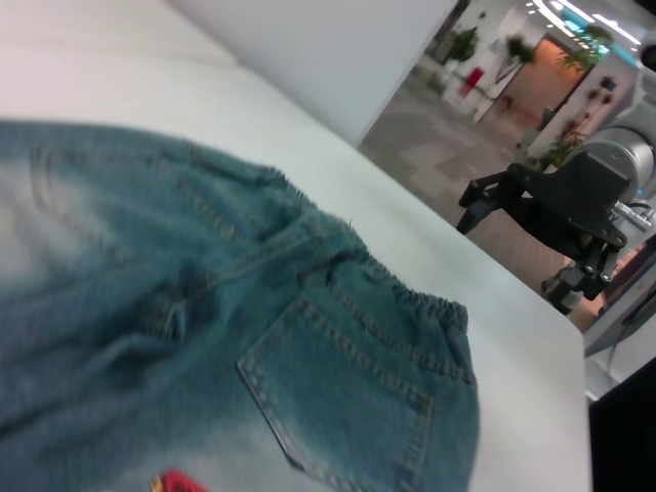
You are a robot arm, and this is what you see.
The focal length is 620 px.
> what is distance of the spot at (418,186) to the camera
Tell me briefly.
Somewhere near 335.6 centimetres.
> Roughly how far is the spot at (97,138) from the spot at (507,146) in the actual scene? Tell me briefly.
About 582.6 centimetres.
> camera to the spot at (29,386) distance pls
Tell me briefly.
I'd say 24.1 centimetres.
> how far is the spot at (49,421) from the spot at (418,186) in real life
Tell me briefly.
Roughly 321.0 centimetres.
